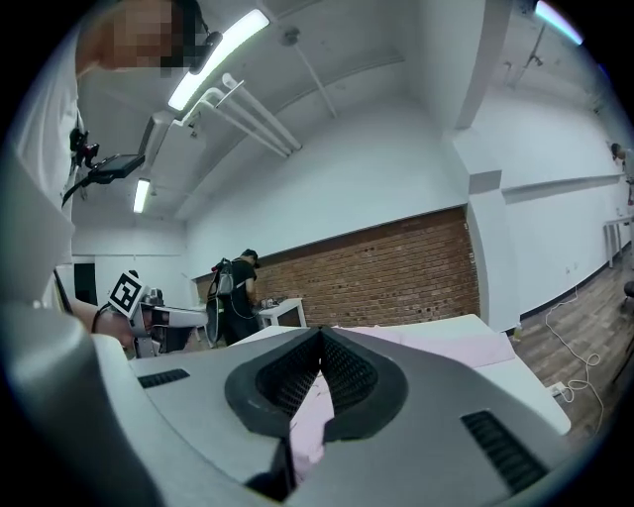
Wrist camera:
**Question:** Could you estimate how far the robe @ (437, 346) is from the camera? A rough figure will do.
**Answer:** ~39 cm

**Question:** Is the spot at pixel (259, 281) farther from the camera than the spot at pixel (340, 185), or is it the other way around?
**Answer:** The spot at pixel (259, 281)

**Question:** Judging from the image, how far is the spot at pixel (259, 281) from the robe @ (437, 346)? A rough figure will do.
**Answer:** ~236 cm

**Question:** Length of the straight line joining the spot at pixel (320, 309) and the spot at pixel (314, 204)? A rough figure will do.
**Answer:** ~131 cm

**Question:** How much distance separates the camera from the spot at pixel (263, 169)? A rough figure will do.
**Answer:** ~208 cm

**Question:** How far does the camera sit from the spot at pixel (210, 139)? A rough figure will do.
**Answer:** ~157 cm

